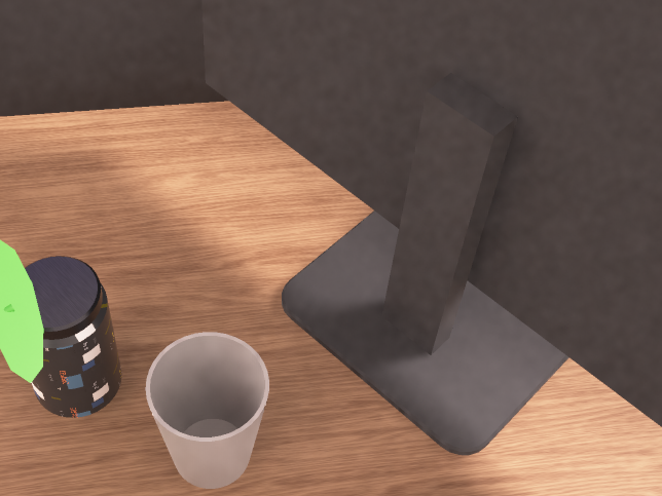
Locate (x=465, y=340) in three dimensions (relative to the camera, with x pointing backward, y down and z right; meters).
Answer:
(-0.855, 0.079, 0.114)

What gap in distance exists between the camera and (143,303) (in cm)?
86.6

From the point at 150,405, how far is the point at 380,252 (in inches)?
11.57

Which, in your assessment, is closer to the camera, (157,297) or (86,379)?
(86,379)

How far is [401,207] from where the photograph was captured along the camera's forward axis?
0.795 meters

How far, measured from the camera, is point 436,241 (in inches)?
29.13

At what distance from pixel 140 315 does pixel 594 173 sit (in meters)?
0.417

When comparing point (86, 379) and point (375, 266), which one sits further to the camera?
point (375, 266)

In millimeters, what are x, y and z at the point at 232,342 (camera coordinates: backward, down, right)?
(-726, 69, -71)

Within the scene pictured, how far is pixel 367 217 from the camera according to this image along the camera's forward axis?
3.044 feet

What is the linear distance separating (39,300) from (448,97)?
31.9 cm

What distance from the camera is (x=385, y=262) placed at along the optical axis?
2.946 ft

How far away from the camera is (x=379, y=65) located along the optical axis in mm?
709

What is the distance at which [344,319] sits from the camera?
2.818ft

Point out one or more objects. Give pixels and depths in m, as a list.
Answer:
- cup [209, 405]: 0.788 m
- jar [74, 338]: 0.708 m
- monitor [505, 157]: 0.673 m

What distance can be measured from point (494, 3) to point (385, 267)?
34.2 centimetres

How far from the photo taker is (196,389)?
76.9cm
